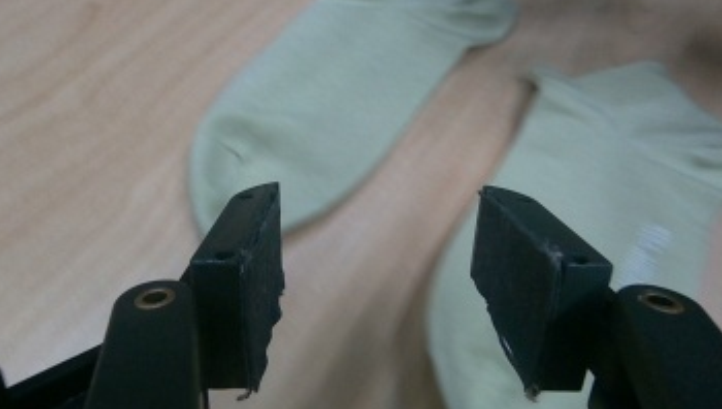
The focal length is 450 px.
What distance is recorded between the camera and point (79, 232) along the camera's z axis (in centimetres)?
15.4

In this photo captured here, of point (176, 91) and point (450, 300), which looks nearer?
point (450, 300)

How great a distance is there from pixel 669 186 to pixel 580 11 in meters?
0.112

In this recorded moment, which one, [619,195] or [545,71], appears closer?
[619,195]

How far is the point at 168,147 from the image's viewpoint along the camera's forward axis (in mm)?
175

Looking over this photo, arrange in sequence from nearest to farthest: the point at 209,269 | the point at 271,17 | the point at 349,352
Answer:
the point at 209,269 < the point at 349,352 < the point at 271,17

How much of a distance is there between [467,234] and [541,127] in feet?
0.216

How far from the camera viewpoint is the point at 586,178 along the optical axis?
18.5 cm

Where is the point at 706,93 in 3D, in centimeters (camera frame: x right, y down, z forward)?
(16.1, -5.2, 21.7)

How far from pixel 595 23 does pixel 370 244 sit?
6.93 inches

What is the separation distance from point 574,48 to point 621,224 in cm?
9.8

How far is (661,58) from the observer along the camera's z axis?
0.745 ft

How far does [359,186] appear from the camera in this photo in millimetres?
174

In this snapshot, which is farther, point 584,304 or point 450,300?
point 450,300

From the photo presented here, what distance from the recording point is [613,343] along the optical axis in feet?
0.235

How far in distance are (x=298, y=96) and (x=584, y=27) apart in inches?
6.06

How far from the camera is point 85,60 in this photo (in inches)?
7.63

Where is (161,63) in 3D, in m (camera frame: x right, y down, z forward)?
(-0.090, -0.064, 0.197)

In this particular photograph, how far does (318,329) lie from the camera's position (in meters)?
0.146

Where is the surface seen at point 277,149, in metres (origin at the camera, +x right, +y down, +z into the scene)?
(-0.032, -0.021, 0.172)

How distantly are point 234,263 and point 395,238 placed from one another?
0.099 meters

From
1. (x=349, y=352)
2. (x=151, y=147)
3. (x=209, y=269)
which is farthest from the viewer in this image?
(x=151, y=147)

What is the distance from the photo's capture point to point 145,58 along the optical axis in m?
0.198
